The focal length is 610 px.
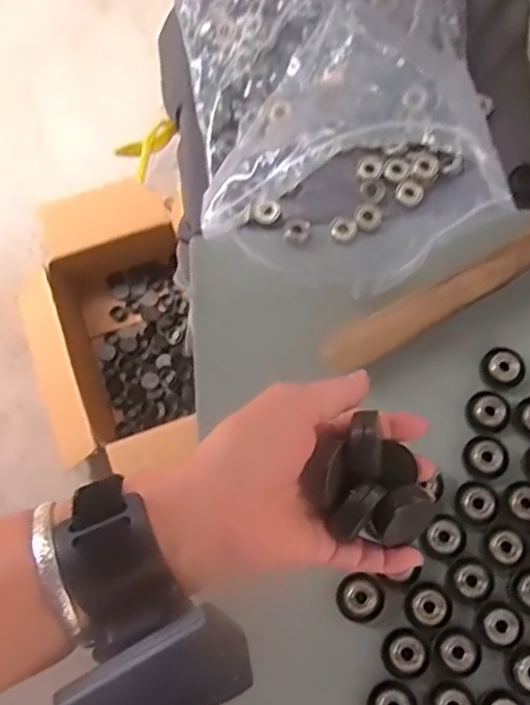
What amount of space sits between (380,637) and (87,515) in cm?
24.4

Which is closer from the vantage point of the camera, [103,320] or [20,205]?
[103,320]

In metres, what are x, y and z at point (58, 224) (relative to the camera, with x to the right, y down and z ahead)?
(-0.384, -0.235, 1.205)

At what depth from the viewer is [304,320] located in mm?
460

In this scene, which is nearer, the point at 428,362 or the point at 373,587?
the point at 373,587

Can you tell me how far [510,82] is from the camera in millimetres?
538

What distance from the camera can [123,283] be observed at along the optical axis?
1266mm

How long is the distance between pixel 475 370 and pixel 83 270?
942mm

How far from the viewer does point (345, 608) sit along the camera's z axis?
0.394 metres

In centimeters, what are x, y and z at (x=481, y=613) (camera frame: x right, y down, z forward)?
(14.7, 17.7, 38.9)

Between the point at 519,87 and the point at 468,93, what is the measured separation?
4.05 inches

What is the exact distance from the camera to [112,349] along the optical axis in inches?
48.33

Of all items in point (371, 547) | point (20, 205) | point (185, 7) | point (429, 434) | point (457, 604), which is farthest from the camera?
point (20, 205)

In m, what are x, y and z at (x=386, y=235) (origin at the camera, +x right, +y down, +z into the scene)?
(0.098, -0.092, 0.492)

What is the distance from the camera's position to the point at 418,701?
37.4cm

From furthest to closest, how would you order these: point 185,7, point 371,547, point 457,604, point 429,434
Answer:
point 185,7 → point 429,434 → point 457,604 → point 371,547

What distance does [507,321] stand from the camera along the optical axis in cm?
46.1

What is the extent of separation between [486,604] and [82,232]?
1041 millimetres

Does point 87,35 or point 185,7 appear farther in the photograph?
point 87,35

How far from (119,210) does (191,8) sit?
709 mm

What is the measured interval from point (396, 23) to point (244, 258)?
231 millimetres

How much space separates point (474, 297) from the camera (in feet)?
1.446

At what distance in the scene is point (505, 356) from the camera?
0.444 metres
